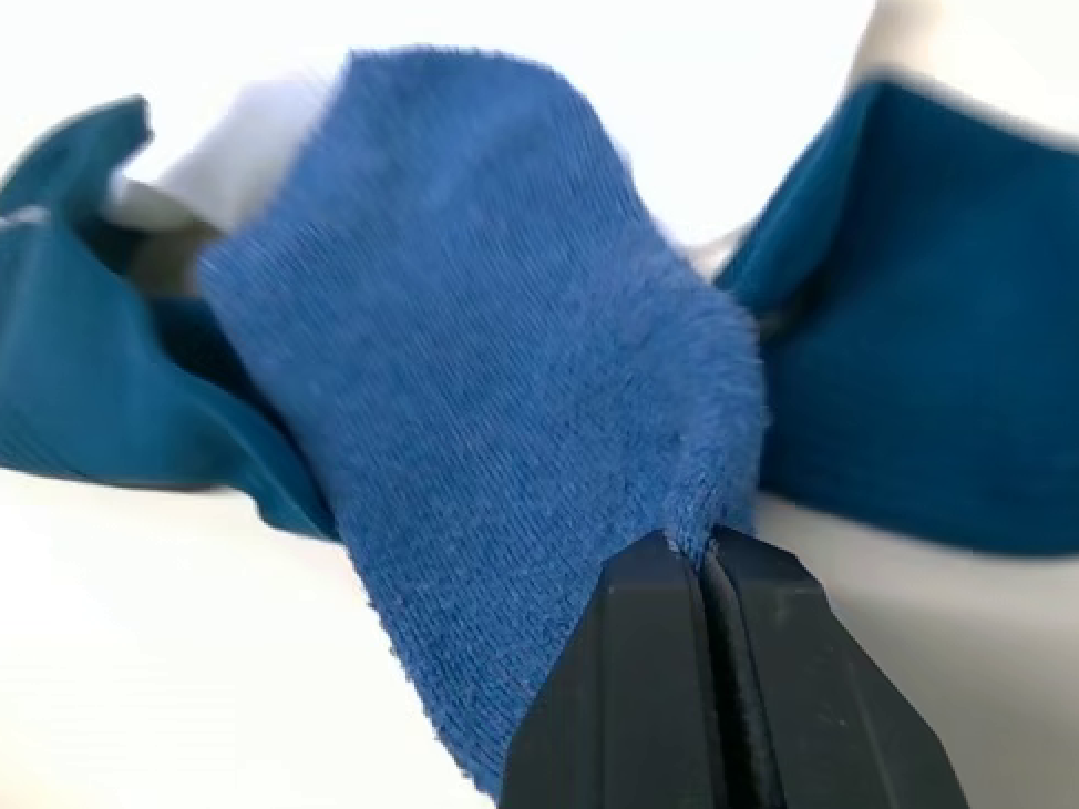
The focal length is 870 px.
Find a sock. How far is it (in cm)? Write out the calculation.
Pixel: (512, 391)
Edge pixels: (319, 481), (696, 279)
Apparent span = sqrt((696 - 319)^2 + (481 - 279)^2) = 428 px
Real span ≈ 7.1 cm
Distance from the camera = focal length * real span / apparent span = 870 * 7.1 / 428 = 14.4 cm
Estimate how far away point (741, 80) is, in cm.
17.1
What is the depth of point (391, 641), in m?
0.128
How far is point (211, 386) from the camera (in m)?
0.153
